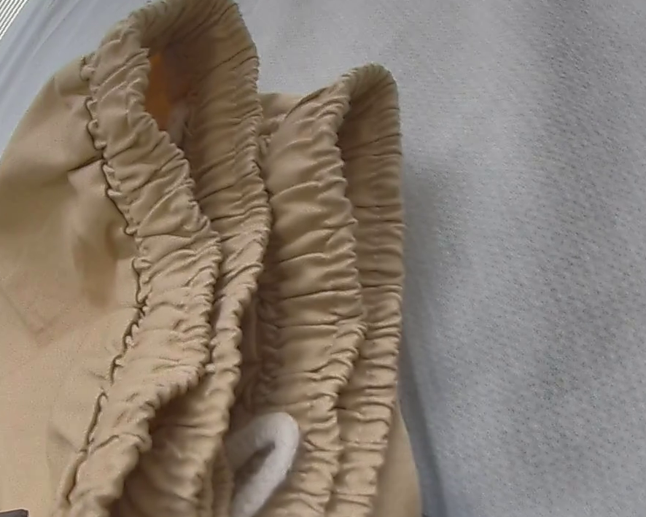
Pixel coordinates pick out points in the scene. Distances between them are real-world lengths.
As the crow flies, the spot at <388, 278> to the spot at <178, 272> is 2 inches.
The Euclidean distance from the spot at <496, 267> to the spot at <386, 285> measures 1 inch.
From the spot at <307, 418> to the spot at <230, 308> it is 1 inch.
In this image, the depth of the spot at <162, 152> is roughly 3 inches.
Looking through the camera, the spot at <178, 272> is about 3 inches away.
In camera coordinates, the spot at <307, 418> has a depth of 3 inches.
